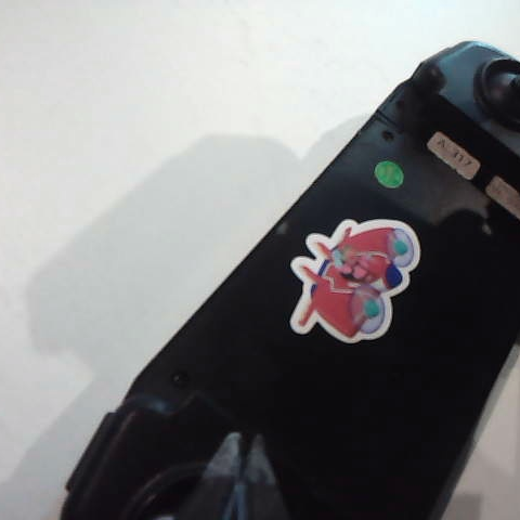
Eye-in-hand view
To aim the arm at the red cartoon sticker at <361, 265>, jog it 2.9 cm right and 0.9 cm up.
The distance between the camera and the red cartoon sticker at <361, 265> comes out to 14.3 cm.
